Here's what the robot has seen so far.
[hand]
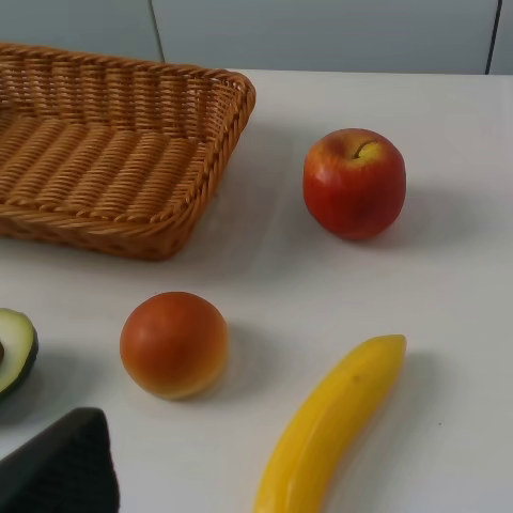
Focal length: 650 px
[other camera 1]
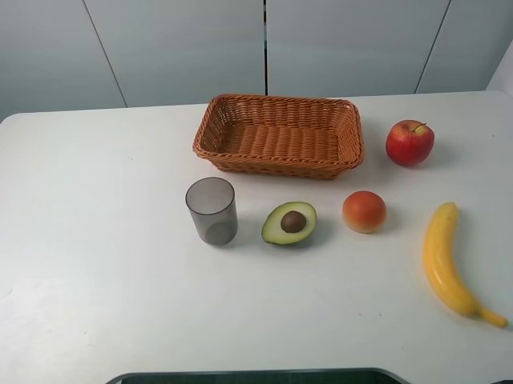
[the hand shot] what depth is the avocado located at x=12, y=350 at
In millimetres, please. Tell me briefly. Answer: 405 millimetres, roughly.
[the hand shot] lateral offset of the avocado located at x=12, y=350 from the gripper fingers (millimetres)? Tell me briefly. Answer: Best guess: 199 millimetres to the left.
